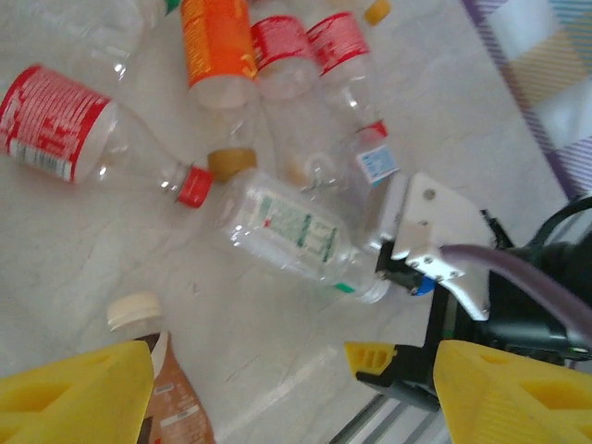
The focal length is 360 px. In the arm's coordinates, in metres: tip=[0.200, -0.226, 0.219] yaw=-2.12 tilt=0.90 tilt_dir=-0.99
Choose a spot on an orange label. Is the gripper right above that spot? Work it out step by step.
Orange label: pixel (216, 28)
Going straight down, the gripper lands at: (171, 355)
Gap right in the picture ~ 0.005 m
Gap up in the picture ~ 0.240 m
Picture right, in the arm's axes = (cos(yaw), sin(yaw)) = (cos(-2.12), sin(-2.12)) = (-0.522, -0.853)
Picture up, in the arm's axes = (-sin(yaw), cos(yaw)) = (0.853, -0.522)
Move = gap right * picture right + gap up * picture up = 0.005 * (-0.522, -0.853) + 0.240 * (0.853, -0.522) = (0.202, -0.130) m
Goal = tip + move = (0.200, -0.226) + (0.202, -0.130) = (0.402, -0.356) m
Length of the move = sqrt(0.202**2 + (-0.130)**2) = 0.240 m
Lined up (within 0.02 m)? 0.240 >= 0.02, so no
